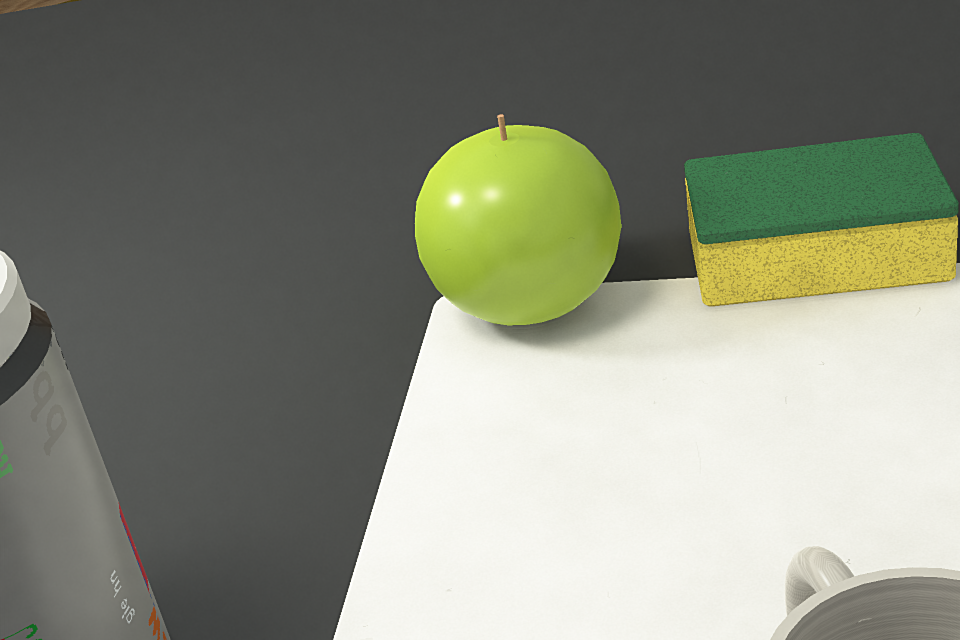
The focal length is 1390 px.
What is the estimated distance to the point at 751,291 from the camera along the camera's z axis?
0.560 m

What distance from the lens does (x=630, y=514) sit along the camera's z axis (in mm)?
468

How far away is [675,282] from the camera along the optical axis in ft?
1.923

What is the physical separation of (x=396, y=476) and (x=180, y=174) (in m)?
0.316

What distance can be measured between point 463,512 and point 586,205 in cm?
13.2

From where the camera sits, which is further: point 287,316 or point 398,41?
point 398,41

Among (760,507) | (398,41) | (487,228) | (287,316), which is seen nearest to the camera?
(760,507)

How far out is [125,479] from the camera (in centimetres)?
53.0

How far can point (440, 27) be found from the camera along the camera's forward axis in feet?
2.906

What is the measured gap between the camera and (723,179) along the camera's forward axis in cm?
58.0

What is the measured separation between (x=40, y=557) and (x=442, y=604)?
134mm

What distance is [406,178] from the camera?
27.99 inches

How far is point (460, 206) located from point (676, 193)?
0.518ft

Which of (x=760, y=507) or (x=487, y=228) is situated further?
(x=487, y=228)

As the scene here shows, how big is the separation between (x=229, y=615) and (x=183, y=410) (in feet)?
0.418

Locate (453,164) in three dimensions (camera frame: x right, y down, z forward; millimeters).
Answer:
(-10, -61, 546)

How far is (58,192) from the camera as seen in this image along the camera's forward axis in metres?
0.761

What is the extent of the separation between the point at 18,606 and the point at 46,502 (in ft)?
0.095

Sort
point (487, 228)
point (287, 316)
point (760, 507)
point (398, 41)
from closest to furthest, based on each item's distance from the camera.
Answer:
point (760, 507)
point (487, 228)
point (287, 316)
point (398, 41)

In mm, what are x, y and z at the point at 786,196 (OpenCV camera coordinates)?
(124, -50, 560)

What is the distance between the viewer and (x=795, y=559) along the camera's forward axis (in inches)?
13.78

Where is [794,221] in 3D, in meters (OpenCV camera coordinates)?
(0.123, -0.039, 0.543)

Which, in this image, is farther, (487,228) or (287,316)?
(287,316)
